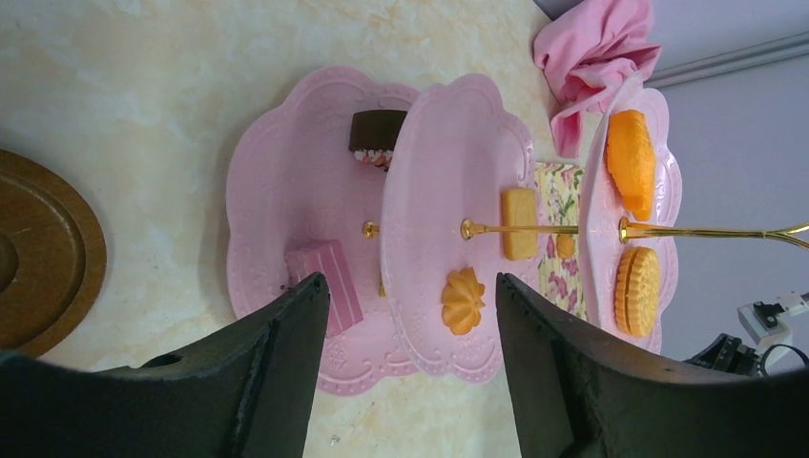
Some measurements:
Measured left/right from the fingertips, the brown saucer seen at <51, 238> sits 7.1 inches left.
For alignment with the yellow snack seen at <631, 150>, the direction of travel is right.
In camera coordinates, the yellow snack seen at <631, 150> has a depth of 7.4 inches.
